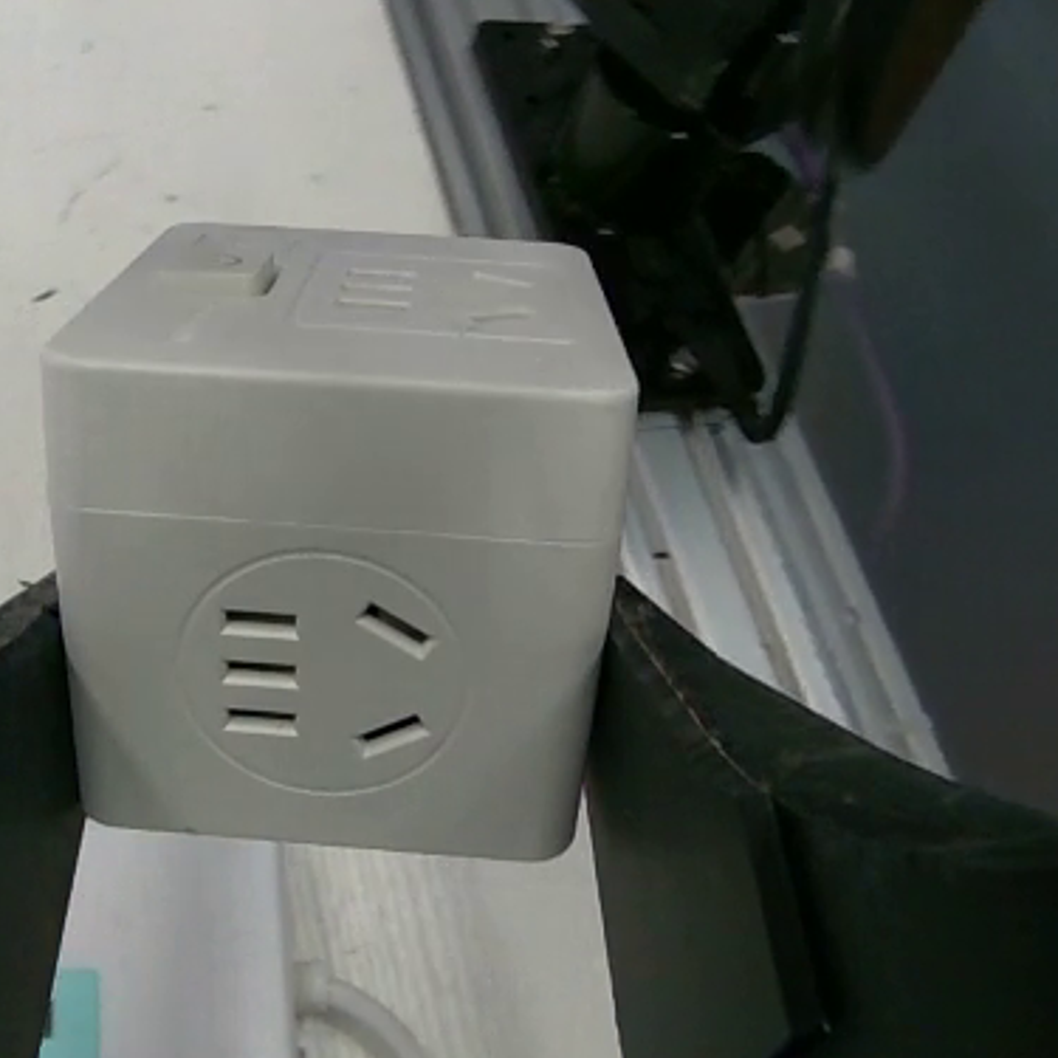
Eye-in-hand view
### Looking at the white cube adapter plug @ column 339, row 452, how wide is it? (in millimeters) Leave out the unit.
56

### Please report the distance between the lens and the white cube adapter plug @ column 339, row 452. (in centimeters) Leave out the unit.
10.4

